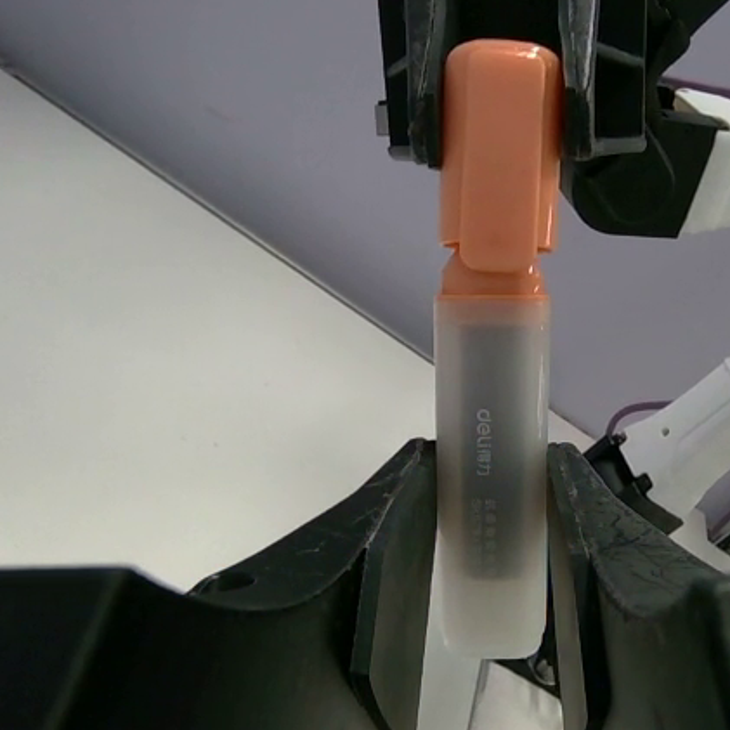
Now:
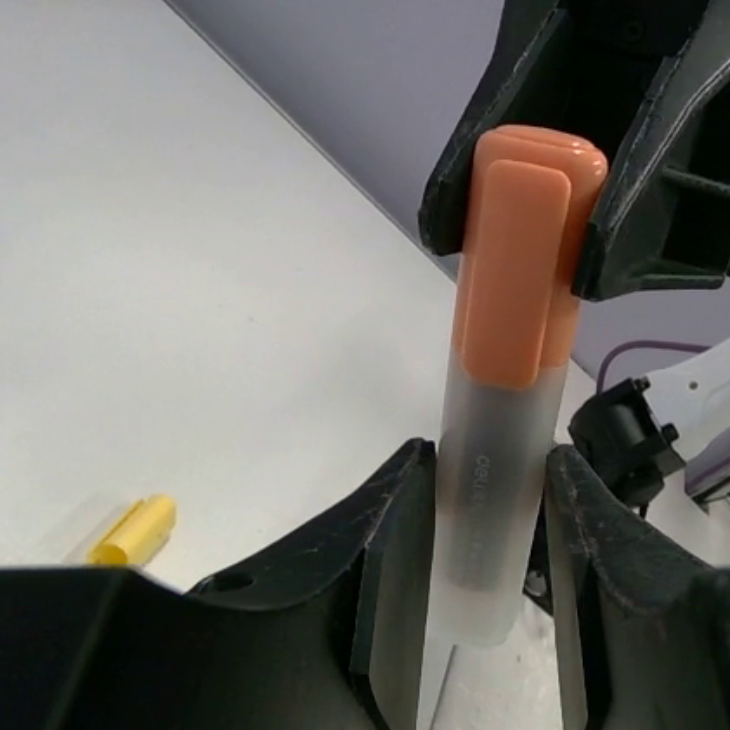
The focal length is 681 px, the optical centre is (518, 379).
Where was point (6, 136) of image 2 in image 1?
out of view
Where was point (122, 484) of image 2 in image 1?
hidden
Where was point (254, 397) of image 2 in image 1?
[224, 526]
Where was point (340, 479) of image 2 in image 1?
hidden
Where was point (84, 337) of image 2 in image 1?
[38, 497]
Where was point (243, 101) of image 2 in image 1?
[202, 228]
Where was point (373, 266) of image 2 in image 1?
[347, 366]
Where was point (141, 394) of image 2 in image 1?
[102, 545]
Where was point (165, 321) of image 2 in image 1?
[126, 464]
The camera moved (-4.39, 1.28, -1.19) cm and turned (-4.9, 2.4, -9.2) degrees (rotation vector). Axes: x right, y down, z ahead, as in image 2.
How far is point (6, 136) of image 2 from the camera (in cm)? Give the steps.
Same point in image 1: out of view, so can't triangulate
Depth by eye ~ 42.0 cm
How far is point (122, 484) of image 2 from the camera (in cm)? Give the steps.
Same point in image 1: hidden, so can't triangulate
Depth by eye ~ 34.3 cm
